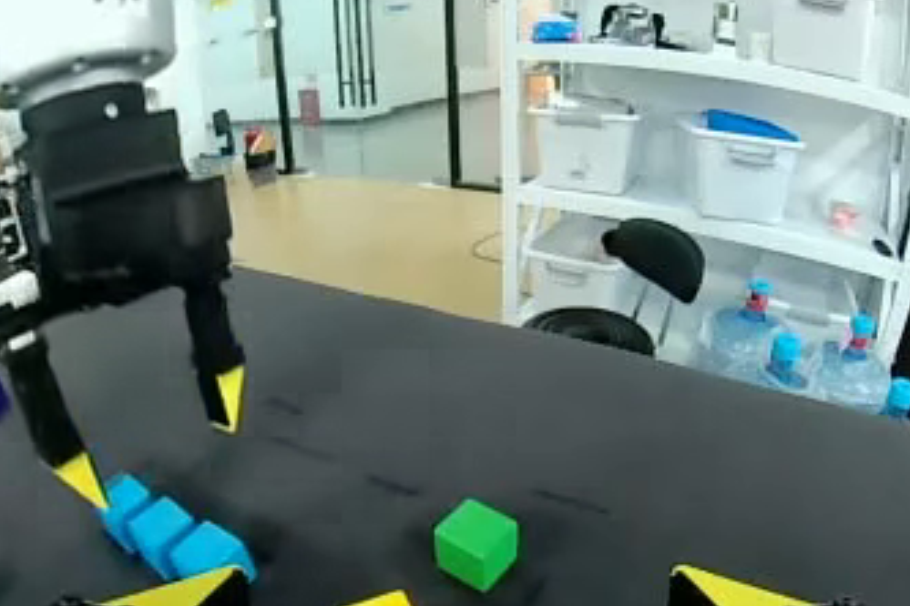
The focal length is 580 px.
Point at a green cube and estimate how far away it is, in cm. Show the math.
Location: (476, 536)
Edge pixels: (441, 523), (509, 564)
Size in pixels = √((509 - 441)² + (564 - 523)²) = 79 px
Physical size ≈ 3.9 cm
Depth = focal length × physical size / size in pixels = 580 × 3.9 / 79 = 28.6 cm
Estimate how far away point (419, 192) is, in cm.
354.4
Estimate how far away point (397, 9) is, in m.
3.086
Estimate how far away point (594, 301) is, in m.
1.625
